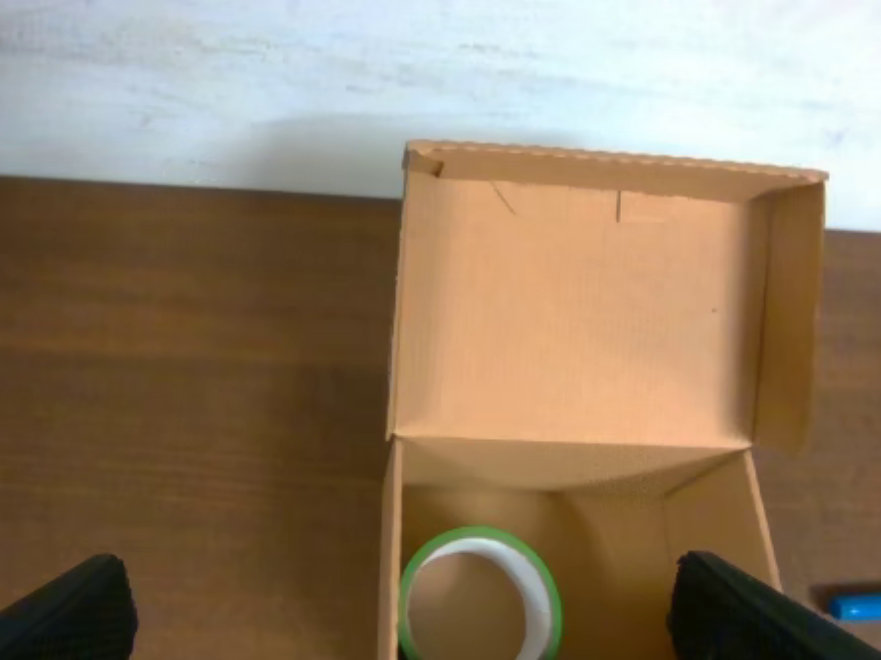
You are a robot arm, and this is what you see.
lateral move to align with the green tape roll @ column 486, row 543	Right 4.3 centimeters.
the green tape roll @ column 486, row 543 forward distance from tips along the tool axis	21.2 centimeters.
